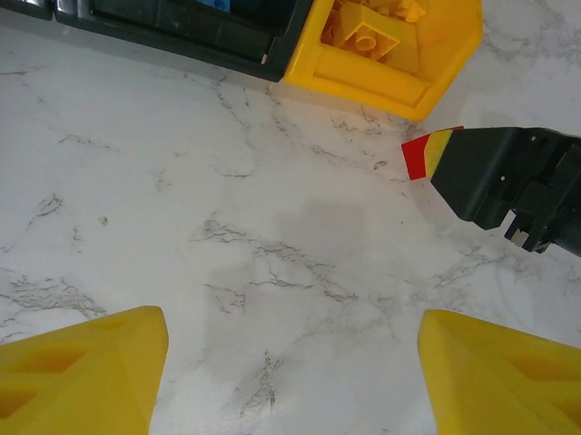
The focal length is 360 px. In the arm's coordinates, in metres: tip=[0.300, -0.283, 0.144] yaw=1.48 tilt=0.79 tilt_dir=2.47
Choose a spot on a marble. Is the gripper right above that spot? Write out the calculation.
Marble: pixel (249, 206)
Spot straight below the gripper: (187, 288)
Gap right in the picture ≈ 0.037 m
Gap up in the picture ≈ 0.053 m
Picture right, in the arm's axes = (cos(yaw), sin(yaw)) = (cos(1.48), sin(1.48)) = (0.091, 0.996)
Picture up, in the arm's axes = (-sin(yaw), cos(yaw)) = (-0.996, 0.091)
Move = gap right · picture right + gap up · picture up = 0.037 · (0.091, 0.996) + 0.053 · (-0.996, 0.091) = (-0.049, 0.042) m
Goal = tip + move = (0.300, -0.283) + (-0.049, 0.042) = (0.251, -0.241) m
Length of the move = √((-0.049)² + 0.042²) = 0.065 m
Lined up (within 0.02 m)? 0.065 ≥ 0.02, so no
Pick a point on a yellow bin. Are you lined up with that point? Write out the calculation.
Yellow bin: pixel (388, 54)
Spot straight below the gripper: (187, 288)
Gap right in the picture ≈ 0.126 m
Gap up in the picture ≈ 0.164 m
Picture right, in the arm's axes = (cos(yaw), sin(yaw)) = (cos(1.48), sin(1.48)) = (0.091, 0.996)
Picture up, in the arm's axes = (-sin(yaw), cos(yaw)) = (-0.996, 0.091)
Move = gap right · picture right + gap up · picture up = 0.126 · (0.091, 0.996) + 0.164 · (-0.996, 0.091) = (-0.152, 0.140) m
Goal = tip + move = (0.300, -0.283) + (-0.152, 0.140) = (0.148, -0.143) m
Length of the move = √((-0.152)² + 0.140²) = 0.207 m
Lined up (within 0.02 m)? 0.207 ≥ 0.02, so no
